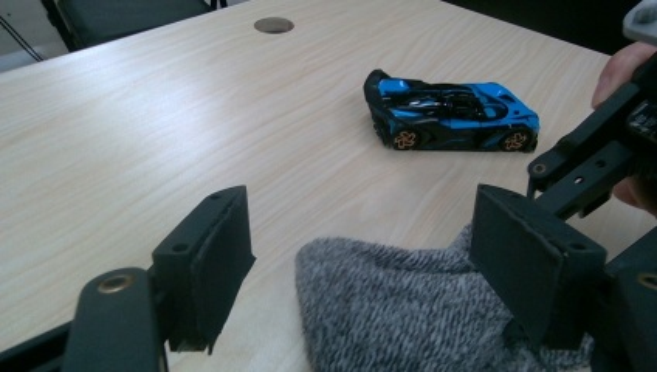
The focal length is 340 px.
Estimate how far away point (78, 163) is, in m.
0.24
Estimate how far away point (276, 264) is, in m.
0.20
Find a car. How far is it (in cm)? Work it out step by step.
Location: (453, 117)
Opposite edges: (368, 107), (538, 126)
Apparent size = √((538 - 368)² + (126 - 107)²) = 171 px
True size ≈ 13.4 cm
Depth = focal length × true size / apparent size = 340 × 13.4 / 171 = 26.6 cm
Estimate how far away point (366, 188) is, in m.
0.24
